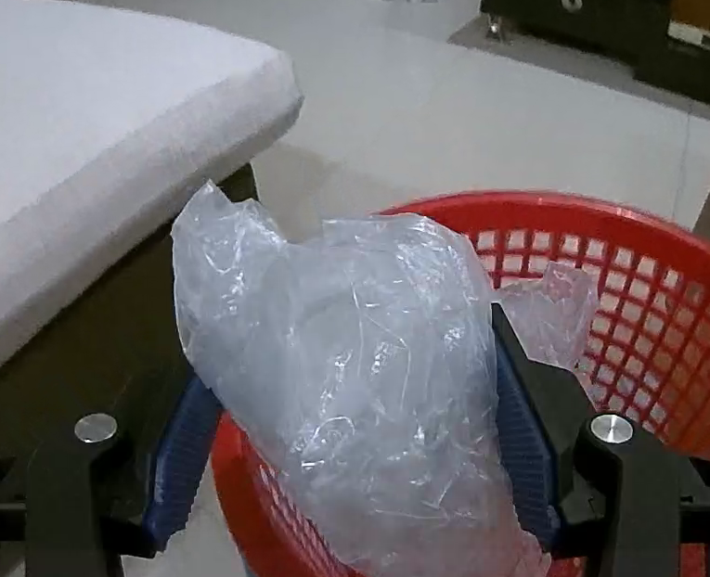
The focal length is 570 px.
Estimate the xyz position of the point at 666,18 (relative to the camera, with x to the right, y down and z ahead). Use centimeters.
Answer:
(77.3, -62.5, 113.8)

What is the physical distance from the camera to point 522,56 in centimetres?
135.8

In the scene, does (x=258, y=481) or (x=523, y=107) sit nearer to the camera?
(x=258, y=481)

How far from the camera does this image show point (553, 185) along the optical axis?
3.262 ft

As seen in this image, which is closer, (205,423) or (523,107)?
(205,423)

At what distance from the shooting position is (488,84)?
125.3cm

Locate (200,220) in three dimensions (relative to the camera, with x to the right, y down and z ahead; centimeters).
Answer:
(-2.8, -1.2, 10.0)

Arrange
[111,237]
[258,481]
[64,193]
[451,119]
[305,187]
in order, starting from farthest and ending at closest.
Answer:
[451,119] → [305,187] → [111,237] → [64,193] → [258,481]

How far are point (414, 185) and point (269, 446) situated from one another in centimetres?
94.1

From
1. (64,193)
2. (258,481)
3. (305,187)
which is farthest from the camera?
(305,187)

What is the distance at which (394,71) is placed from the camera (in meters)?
1.308

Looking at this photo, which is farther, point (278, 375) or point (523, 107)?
point (523, 107)

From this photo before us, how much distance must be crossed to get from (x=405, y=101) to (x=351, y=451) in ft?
3.931

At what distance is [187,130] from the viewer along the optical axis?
37.6cm

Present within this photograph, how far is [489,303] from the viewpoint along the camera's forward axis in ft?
0.374

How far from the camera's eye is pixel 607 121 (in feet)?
3.744

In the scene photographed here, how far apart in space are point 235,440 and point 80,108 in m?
0.310

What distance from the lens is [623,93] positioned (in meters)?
1.227

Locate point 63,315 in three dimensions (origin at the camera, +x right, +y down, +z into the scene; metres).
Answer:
(-0.202, 0.026, 0.367)

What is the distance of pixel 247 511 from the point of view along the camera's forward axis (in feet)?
0.452

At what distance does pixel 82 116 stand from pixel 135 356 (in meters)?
0.205

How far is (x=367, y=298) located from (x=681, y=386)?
19.8 cm

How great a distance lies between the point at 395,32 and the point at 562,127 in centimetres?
60.8
